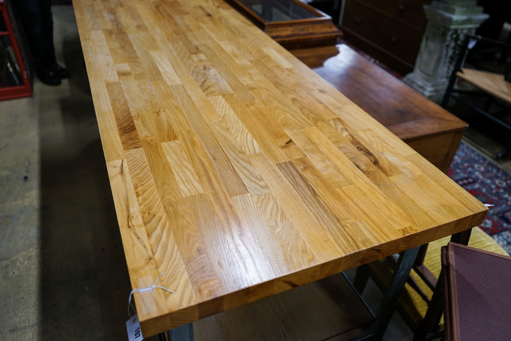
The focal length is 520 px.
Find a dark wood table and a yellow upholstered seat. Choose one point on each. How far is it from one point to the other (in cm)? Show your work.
Dark wood table: pixel (389, 102), depth ≈ 180.6 cm
Yellow upholstered seat: pixel (434, 266), depth ≈ 138.1 cm
Offset in the image plane ≈ 48.8 cm
Depth offset = 180.6 - 138.1 = 42.5 cm
Total distance = √(offset in the image plane² + depth offset²) = √(48.8² + 42.5²) = 64.7 cm
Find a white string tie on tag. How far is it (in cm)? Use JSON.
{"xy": [145, 290], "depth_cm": 90.9}
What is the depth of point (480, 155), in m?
2.516
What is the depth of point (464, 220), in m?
1.059
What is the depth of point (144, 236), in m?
0.985
